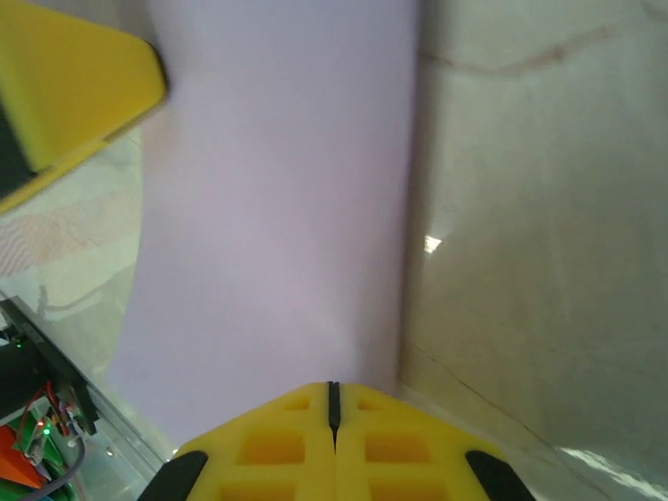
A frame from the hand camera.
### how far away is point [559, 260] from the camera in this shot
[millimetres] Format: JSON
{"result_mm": 61}

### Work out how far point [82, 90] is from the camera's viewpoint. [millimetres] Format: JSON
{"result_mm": 91}

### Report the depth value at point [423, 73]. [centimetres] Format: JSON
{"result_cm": 6.4}

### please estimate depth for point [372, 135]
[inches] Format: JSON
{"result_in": 2.9}

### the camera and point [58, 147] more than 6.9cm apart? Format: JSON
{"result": true}

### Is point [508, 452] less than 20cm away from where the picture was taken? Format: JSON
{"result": true}

